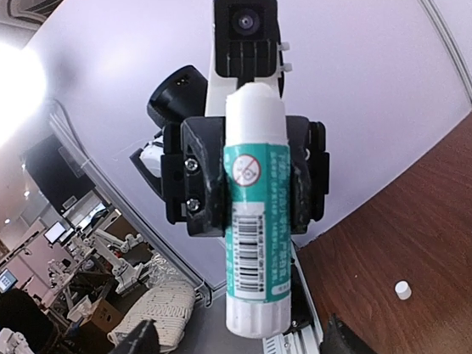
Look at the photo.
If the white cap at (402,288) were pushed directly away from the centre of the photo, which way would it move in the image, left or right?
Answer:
Right
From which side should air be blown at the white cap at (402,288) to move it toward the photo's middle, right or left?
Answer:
Right
